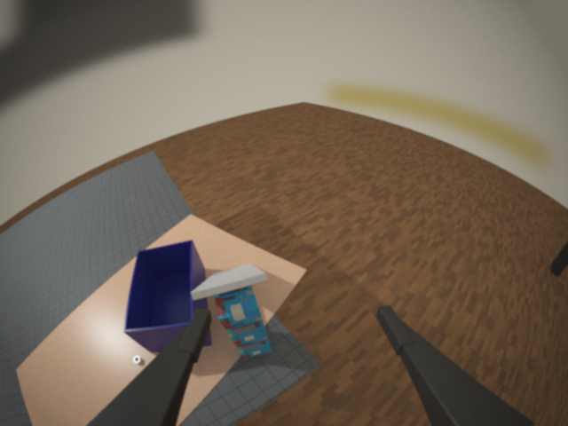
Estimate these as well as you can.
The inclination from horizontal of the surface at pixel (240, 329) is 90 deg.
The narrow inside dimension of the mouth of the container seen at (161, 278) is 0.105 meters.
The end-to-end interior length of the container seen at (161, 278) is 0.158 meters.
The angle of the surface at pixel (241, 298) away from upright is 90 deg.
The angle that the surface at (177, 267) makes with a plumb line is 0 deg.
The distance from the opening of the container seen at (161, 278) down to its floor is 0.078 meters.
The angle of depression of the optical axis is 38 deg.
